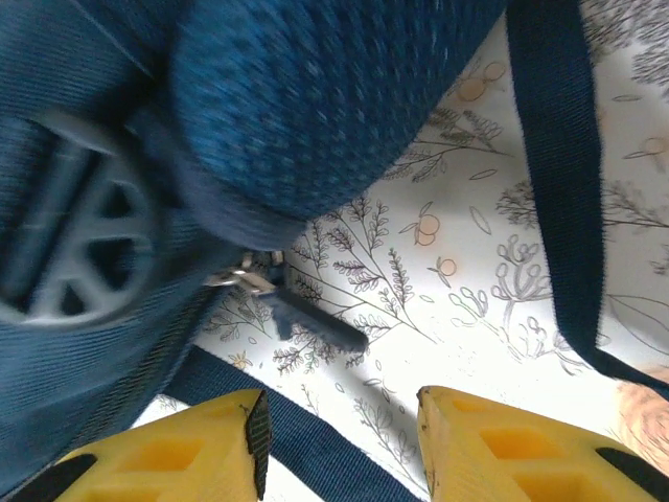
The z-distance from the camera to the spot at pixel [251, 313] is 228 mm.
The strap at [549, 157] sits 151 mm from the camera.
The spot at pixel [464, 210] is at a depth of 168 mm.
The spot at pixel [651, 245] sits 131 mm from the camera.
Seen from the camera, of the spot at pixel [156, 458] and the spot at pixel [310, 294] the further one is the spot at pixel [310, 294].
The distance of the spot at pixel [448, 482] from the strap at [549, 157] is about 125 mm.
